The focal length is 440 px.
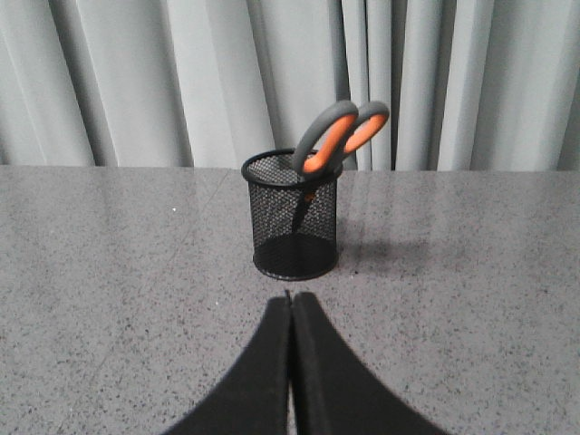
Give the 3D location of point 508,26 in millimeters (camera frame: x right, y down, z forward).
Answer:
(267, -224, 554)

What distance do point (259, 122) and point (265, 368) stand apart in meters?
0.581

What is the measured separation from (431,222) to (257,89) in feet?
0.995

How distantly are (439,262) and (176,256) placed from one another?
0.253 metres

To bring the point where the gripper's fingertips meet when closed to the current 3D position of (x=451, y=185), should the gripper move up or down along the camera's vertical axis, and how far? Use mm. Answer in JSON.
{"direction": "up", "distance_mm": 61}

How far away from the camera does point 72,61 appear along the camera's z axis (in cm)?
64.7

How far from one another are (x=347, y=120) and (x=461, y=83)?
33.7 cm

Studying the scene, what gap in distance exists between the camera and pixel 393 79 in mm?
598

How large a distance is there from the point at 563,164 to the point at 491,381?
1.489ft

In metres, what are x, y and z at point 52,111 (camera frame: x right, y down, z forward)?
(-0.354, -0.142, 0.656)

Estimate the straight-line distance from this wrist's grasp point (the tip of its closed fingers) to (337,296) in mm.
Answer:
262

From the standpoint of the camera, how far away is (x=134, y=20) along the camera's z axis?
599mm

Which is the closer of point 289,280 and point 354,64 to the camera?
point 289,280

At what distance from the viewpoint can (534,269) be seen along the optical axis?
39.9cm

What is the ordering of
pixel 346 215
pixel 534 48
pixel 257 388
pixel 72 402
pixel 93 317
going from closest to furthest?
pixel 257 388, pixel 72 402, pixel 93 317, pixel 346 215, pixel 534 48

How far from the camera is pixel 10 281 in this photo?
41.0 centimetres

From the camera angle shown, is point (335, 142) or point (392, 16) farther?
point (392, 16)

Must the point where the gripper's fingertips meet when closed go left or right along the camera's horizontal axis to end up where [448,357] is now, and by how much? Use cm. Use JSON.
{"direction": "right", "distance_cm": 10.7}

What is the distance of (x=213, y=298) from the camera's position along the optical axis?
37.7cm

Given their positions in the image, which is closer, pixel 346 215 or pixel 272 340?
pixel 272 340

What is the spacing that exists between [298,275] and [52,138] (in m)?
0.494

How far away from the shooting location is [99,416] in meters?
0.277

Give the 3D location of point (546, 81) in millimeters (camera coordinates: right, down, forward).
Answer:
(317, -159, 562)

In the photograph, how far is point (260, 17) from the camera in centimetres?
60.2

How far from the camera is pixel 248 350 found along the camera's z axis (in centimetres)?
8.5

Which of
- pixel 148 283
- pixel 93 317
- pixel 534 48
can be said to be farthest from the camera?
pixel 534 48

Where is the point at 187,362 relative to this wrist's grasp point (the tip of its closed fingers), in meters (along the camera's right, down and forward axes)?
(-0.075, 0.077, 0.196)
